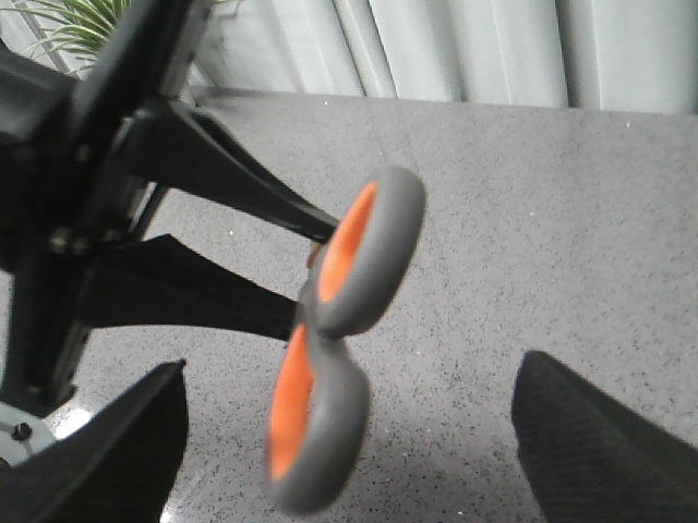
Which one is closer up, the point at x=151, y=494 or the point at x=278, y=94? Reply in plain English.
Between the point at x=151, y=494 and the point at x=278, y=94, the one more in the foreground is the point at x=151, y=494.
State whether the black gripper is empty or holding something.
The gripper is holding something.
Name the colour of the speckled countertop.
Grey
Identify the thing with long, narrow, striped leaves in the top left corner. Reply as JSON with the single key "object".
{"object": "plant"}
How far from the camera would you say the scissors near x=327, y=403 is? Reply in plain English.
The scissors near x=327, y=403 has a depth from the camera of 10.1 cm.
